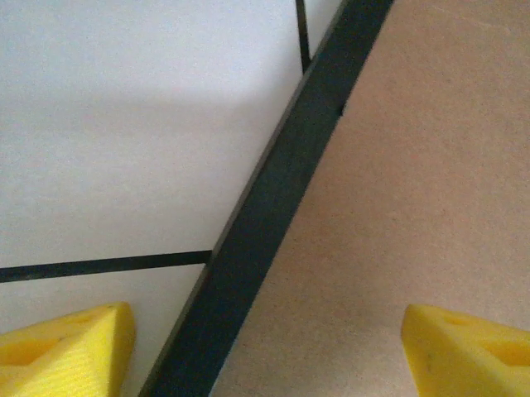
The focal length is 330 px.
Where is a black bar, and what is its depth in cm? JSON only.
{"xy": [186, 370], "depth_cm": 9.1}
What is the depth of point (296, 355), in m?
0.108
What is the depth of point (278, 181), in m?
0.104
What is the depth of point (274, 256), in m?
0.103
